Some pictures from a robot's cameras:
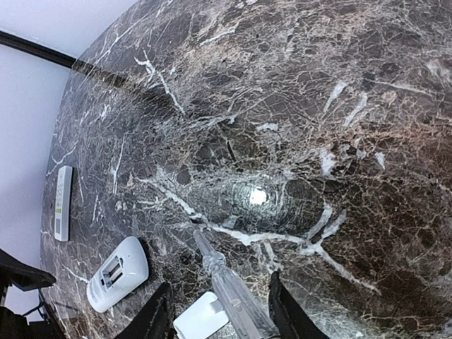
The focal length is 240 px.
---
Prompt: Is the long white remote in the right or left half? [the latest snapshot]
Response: Left.

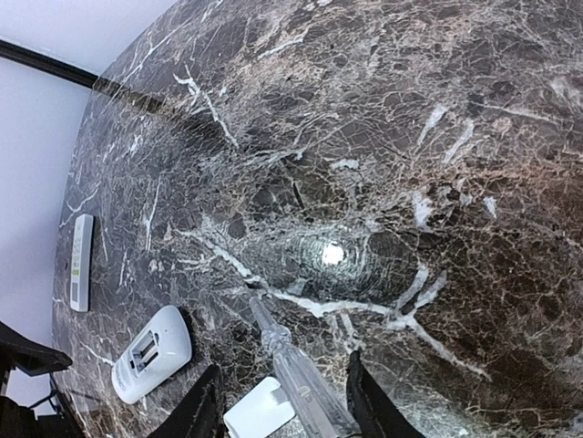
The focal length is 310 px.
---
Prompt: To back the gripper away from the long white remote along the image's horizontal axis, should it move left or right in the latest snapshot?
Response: Right.

